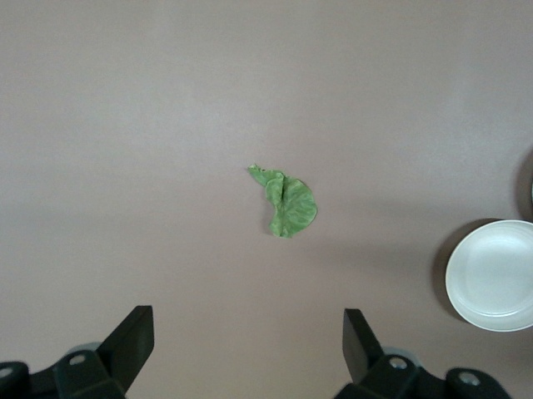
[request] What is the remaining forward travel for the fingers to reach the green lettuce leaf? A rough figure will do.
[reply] roughly 0.41 m
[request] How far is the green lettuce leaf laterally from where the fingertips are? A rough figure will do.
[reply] right by 0.05 m
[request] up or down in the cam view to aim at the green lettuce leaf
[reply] up
